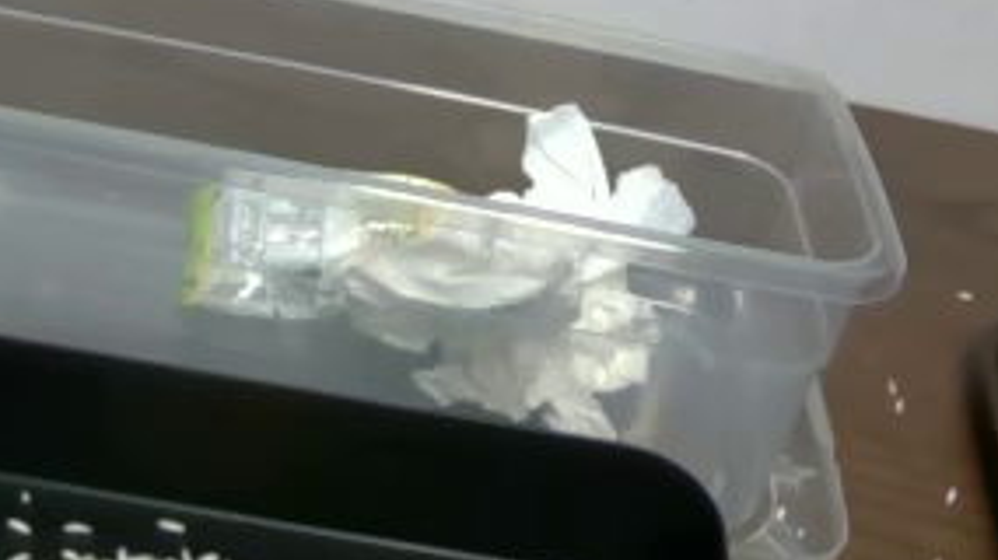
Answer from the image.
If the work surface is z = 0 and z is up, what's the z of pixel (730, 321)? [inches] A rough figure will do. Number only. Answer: 3
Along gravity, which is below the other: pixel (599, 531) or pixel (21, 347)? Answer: pixel (599, 531)
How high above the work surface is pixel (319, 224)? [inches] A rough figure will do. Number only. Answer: 4
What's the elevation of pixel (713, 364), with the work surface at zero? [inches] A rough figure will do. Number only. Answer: 3
